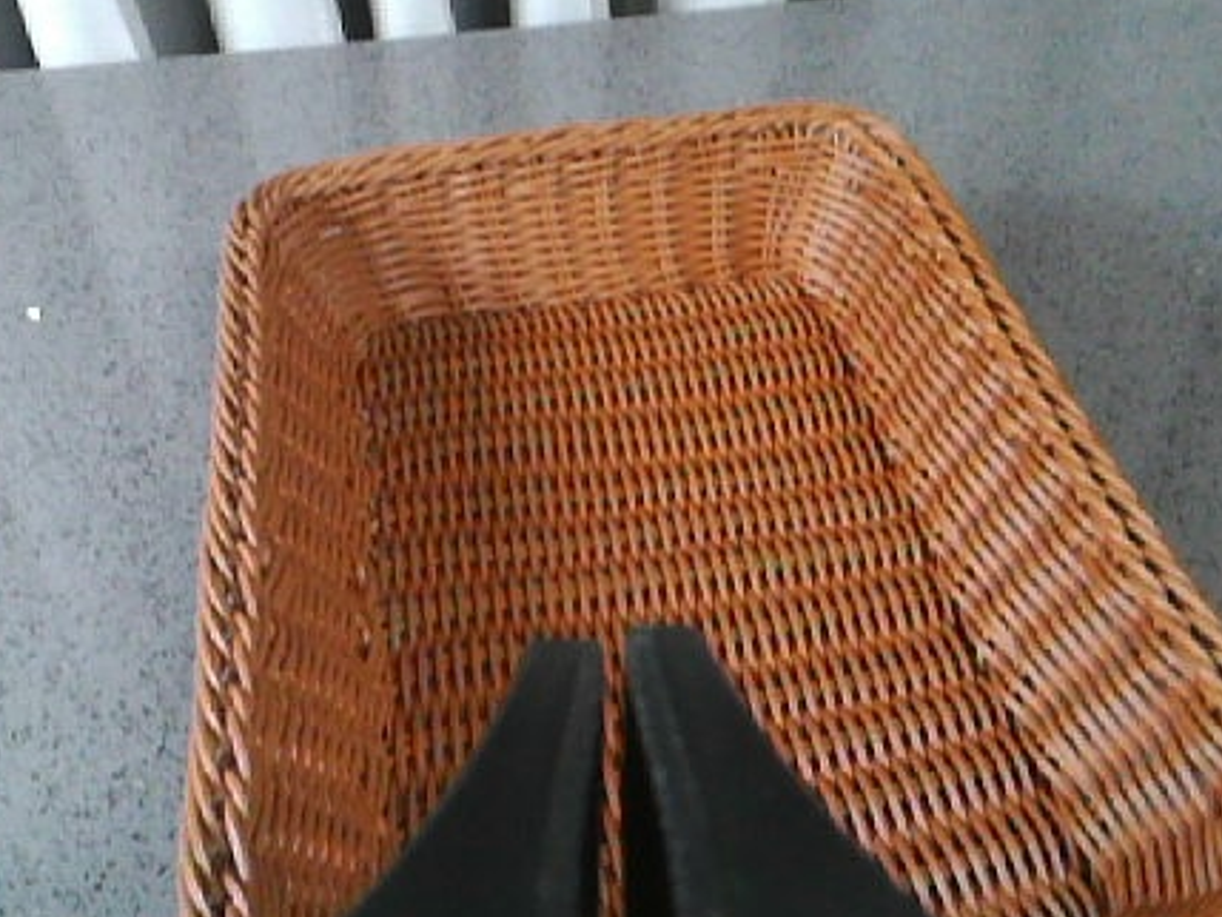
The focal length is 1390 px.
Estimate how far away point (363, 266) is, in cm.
50.7
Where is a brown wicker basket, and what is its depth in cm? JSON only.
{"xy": [576, 380], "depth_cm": 49.0}
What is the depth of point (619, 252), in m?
0.522
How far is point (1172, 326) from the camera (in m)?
0.529
